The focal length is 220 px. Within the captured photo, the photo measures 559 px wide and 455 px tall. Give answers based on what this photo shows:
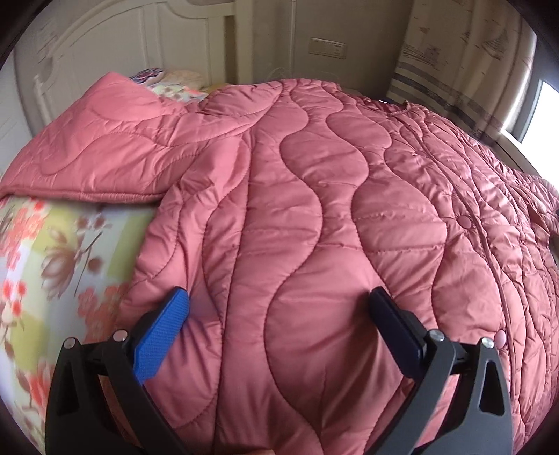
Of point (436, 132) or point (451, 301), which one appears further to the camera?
point (436, 132)

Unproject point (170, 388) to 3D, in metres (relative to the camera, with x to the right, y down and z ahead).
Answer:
(-0.049, 0.071, 0.069)

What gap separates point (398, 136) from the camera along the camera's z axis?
20.0 centimetres

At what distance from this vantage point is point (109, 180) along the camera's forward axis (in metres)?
0.119

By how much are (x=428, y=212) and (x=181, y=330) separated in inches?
6.61

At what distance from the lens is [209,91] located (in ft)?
2.289

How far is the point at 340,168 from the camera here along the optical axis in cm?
14.6

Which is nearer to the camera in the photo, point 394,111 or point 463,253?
point 463,253

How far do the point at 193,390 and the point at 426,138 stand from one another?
1.076 ft

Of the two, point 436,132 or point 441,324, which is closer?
point 441,324

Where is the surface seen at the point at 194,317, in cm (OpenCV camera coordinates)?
(-4.1, 4.3, 9.4)

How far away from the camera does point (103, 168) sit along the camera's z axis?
11.5cm

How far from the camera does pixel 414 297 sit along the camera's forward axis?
0.091 metres

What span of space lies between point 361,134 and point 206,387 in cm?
22.9

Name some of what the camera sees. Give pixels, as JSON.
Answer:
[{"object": "white headboard", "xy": [104, 42]}, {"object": "floral bedsheet", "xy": [52, 252]}, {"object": "pink quilted coat", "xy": [314, 217]}]

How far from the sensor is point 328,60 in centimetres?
74.0

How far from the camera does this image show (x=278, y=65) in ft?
2.479

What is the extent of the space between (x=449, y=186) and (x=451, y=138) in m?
0.173
